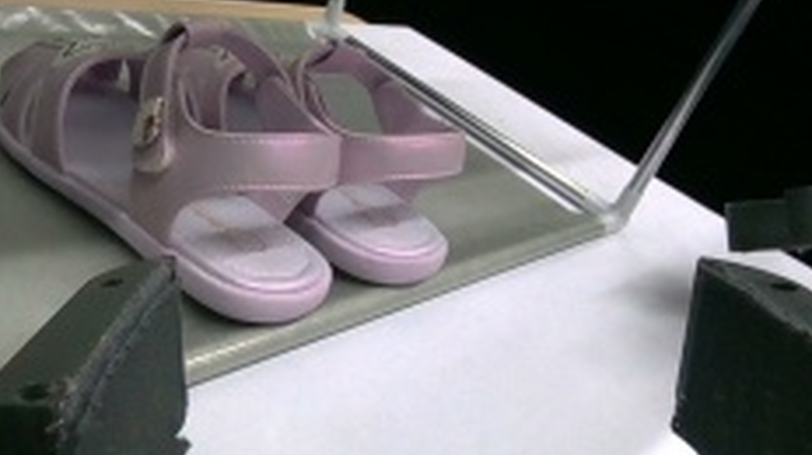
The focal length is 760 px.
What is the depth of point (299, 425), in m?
0.231
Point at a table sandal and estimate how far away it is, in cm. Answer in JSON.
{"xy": [190, 183], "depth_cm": 23.3}
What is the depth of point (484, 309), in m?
0.322
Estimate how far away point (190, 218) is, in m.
0.259
